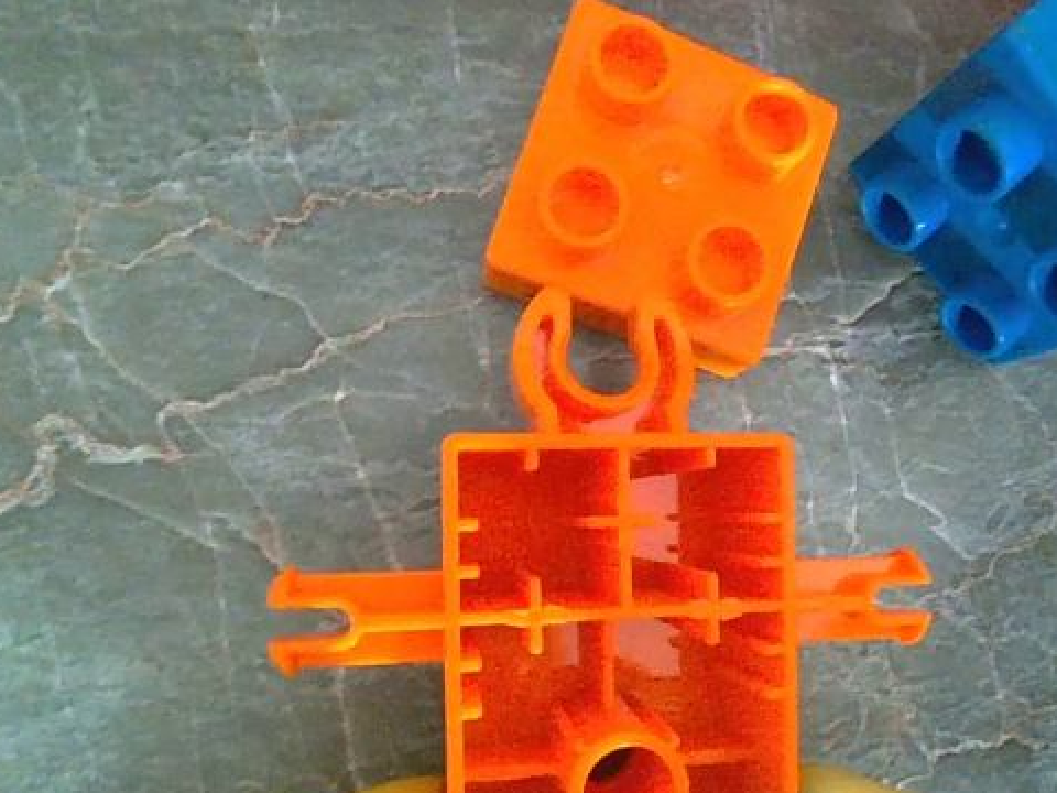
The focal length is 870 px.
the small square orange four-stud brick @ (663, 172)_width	3.2 cm.
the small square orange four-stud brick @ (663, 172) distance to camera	9.2 cm.
